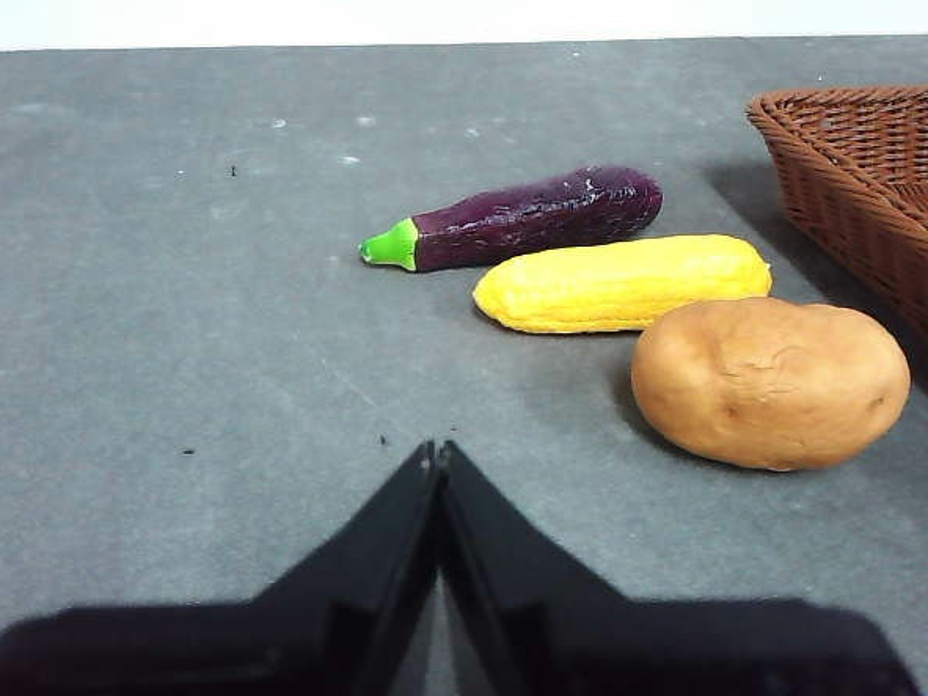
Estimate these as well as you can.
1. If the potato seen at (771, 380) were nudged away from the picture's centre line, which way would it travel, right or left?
right
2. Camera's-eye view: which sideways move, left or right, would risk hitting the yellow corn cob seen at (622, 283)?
right
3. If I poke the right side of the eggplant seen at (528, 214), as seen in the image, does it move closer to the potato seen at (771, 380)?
no
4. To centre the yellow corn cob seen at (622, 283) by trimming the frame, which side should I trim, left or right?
left
